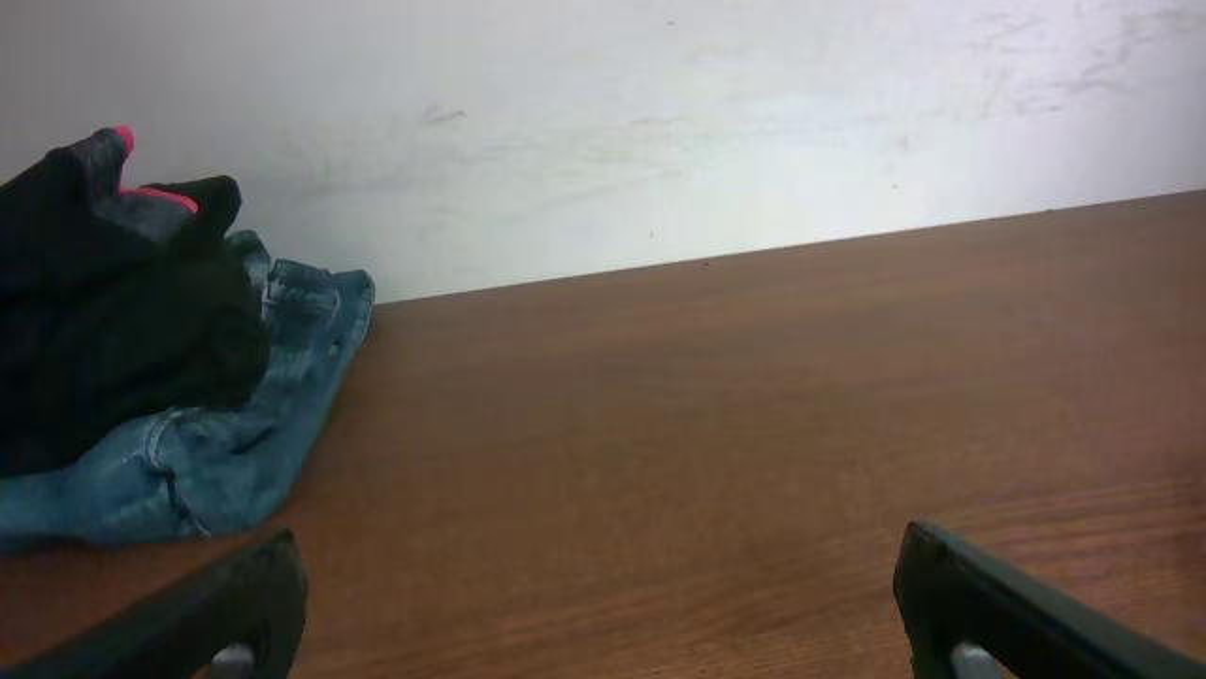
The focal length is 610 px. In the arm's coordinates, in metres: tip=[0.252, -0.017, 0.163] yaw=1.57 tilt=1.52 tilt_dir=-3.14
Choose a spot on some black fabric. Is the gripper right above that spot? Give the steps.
Black fabric: pixel (132, 329)
Spot straight below the gripper: below the picture
Error right in the picture ≈ -0.277 m
Error up in the picture ≈ 0.240 m
Picture right, in the arm's axes = (cos(yaw), sin(yaw)) = (cos(1.57), sin(1.57)) = (0.001, 1.000)
Picture up, in the arm's axes = (-sin(yaw), cos(yaw)) = (-1.000, 0.001)
Move = error right * picture right + error up * picture up = -0.277 * (0.001, 1.000) + 0.240 * (-1.000, 0.001) = (-0.240, -0.277) m
Goal = tip + move = (0.252, -0.017) + (-0.240, -0.277) = (0.012, -0.294) m
Distance to move = sqrt((-0.240)^2 + (-0.277)^2) = 0.367 m
Lined up (within 0.02 m)? 0.367 >= 0.02, so no
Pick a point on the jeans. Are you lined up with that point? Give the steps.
Jeans: pixel (191, 472)
Spot straight below the gripper: below the picture
Error right in the picture ≈ -0.238 m
Error up in the picture ≈ 0.189 m
Picture right, in the arm's axes = (cos(yaw), sin(yaw)) = (cos(1.57), sin(1.57)) = (0.001, 1.000)
Picture up, in the arm's axes = (-sin(yaw), cos(yaw)) = (-1.000, 0.001)
Move = error right * picture right + error up * picture up = -0.238 * (0.001, 1.000) + 0.189 * (-1.000, 0.001) = (-0.189, -0.238) m
Goal = tip + move = (0.252, -0.017) + (-0.189, -0.238) = (0.063, -0.255) m
Distance to move = sqrt((-0.189)^2 + (-0.238)^2) = 0.304 m
Lined up (within 0.02 m)? 0.304 >= 0.02, so no
